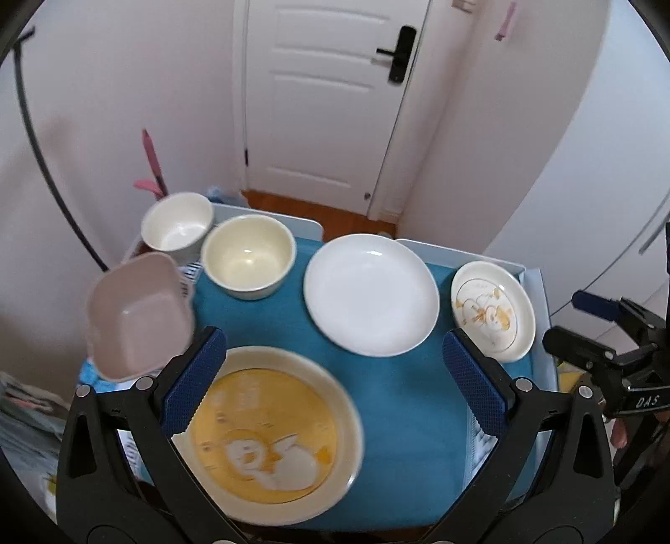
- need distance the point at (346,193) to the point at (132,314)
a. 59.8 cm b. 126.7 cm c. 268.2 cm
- b
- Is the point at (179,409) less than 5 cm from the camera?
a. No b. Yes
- a
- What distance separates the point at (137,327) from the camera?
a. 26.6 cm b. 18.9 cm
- a
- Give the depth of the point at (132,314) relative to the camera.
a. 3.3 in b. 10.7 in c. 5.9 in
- b
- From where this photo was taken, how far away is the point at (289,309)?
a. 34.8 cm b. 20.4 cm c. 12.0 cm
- a
